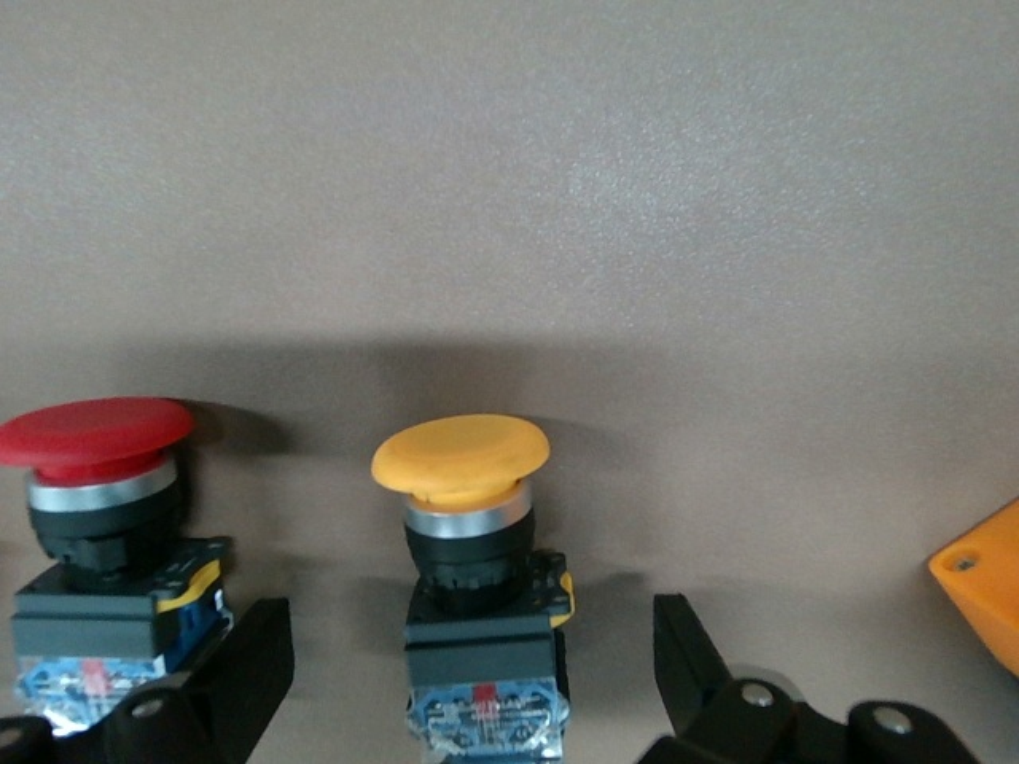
Does the red button located at column 107, row 438 have to shift right or left so it's in the horizontal middle of the photo?
Answer: right
Direction check: does moving the yellow button located at column 454, row 462 to the red button located at column 107, row 438 mean going left or right in the image?
Answer: left
